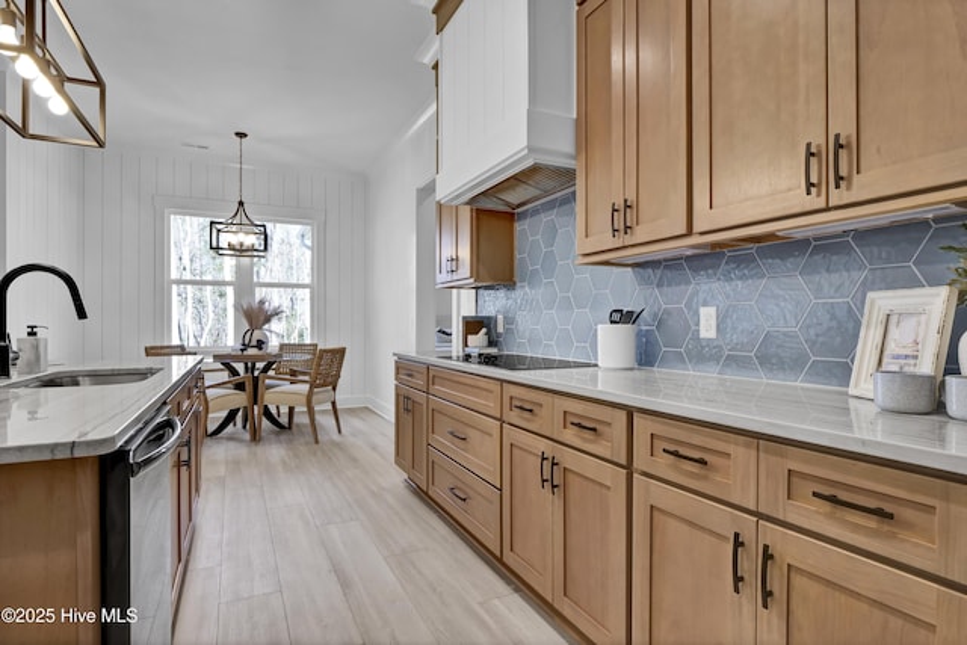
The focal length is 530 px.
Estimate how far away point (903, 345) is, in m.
1.312
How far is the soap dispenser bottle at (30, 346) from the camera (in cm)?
218.6
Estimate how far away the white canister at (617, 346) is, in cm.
219.7
